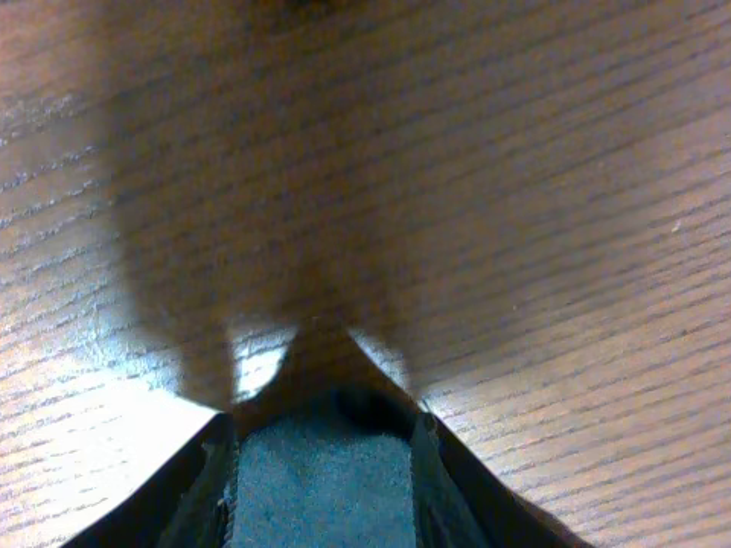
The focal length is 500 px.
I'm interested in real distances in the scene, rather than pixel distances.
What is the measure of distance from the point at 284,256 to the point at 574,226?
0.182 ft

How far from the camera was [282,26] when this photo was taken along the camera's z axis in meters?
0.08

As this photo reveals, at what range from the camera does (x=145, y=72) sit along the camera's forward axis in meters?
0.08

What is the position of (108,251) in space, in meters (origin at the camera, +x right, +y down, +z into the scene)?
(-0.047, -0.004, 0.087)

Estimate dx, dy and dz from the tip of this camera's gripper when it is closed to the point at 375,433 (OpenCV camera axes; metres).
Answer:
(0.010, -0.001, 0.011)

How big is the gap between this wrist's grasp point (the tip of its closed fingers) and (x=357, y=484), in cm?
2.1

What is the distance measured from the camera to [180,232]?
8.8 cm

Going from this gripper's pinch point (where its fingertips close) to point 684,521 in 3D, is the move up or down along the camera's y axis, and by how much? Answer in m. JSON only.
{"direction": "down", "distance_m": 0.027}

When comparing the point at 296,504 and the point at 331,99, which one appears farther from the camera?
the point at 296,504

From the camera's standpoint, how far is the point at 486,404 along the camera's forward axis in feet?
0.36

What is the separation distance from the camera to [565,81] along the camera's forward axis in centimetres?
8.8

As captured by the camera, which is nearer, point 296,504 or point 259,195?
point 259,195

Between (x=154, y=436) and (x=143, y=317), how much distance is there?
0.03 m

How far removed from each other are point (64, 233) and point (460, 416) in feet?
0.29

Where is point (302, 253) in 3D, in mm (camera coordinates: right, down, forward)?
(-12, -4, 92)

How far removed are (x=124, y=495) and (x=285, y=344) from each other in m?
0.05

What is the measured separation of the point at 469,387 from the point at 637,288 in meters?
0.04

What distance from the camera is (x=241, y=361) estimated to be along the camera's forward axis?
0.321 feet

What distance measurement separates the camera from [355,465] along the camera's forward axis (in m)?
0.11

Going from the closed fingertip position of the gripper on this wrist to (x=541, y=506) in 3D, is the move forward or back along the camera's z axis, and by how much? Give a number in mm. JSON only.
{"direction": "forward", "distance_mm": 26}

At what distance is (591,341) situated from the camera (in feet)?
0.35

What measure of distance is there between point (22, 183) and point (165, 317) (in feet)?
0.11

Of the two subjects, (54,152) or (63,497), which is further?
(63,497)

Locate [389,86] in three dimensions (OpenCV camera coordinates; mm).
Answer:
(4, -32, 84)

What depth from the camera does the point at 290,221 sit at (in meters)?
0.09
